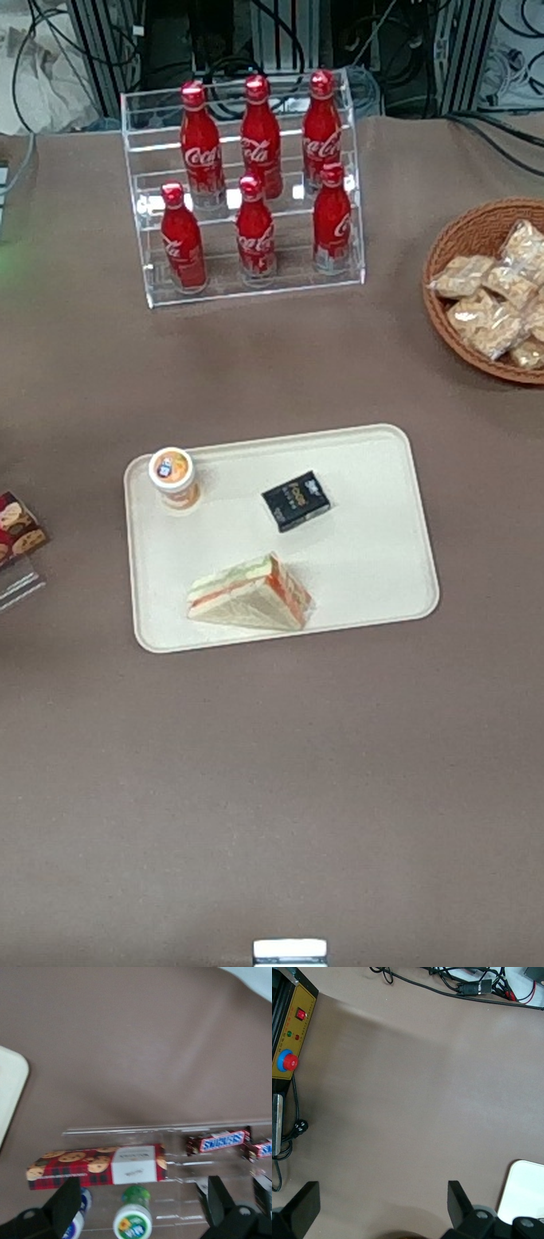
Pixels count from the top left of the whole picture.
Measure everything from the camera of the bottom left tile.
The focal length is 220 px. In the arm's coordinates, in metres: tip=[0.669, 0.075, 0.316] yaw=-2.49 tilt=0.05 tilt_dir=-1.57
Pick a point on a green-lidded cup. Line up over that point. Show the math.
Green-lidded cup: pixel (133, 1220)
Spot straight below the gripper: (151, 1115)
Gap right in the picture ≈ -0.028 m
Gap up in the picture ≈ -0.131 m
Picture right, in the arm's axes = (cos(yaw), sin(yaw)) = (cos(-2.49), sin(-2.49)) = (-0.795, -0.606)
Picture up, in the arm's axes = (-sin(yaw), cos(yaw)) = (0.606, -0.795)
Move = gap right · picture right + gap up · picture up = -0.028 · (-0.795, -0.606) + (-0.131) · (0.606, -0.795) = (-0.057, 0.121) m
New position = tip + move = (0.669, 0.075) + (-0.057, 0.121) = (0.612, 0.196) m
Length of the move = √((-0.057)² + 0.121²) = 0.134 m
Lined up before the move (within 0.02 m)? 0.134 ≥ 0.02, so no
